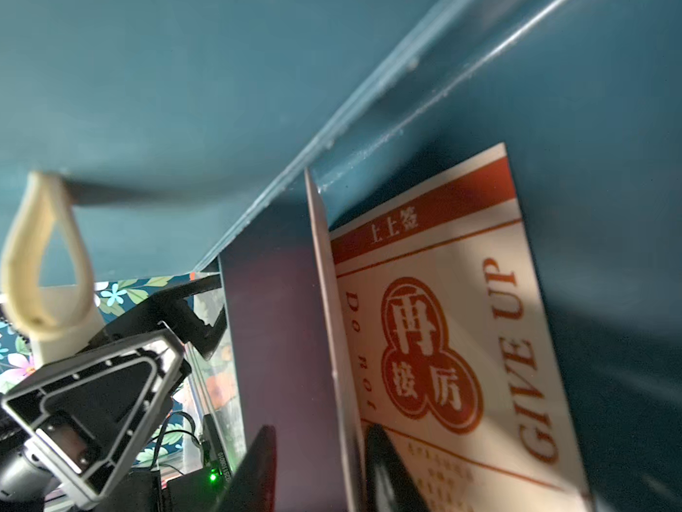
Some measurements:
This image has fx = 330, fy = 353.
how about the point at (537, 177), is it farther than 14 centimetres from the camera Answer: no
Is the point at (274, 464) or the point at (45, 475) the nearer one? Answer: That would be the point at (274, 464).
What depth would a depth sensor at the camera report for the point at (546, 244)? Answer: It's about 9 centimetres away.
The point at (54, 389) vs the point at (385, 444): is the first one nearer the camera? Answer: no
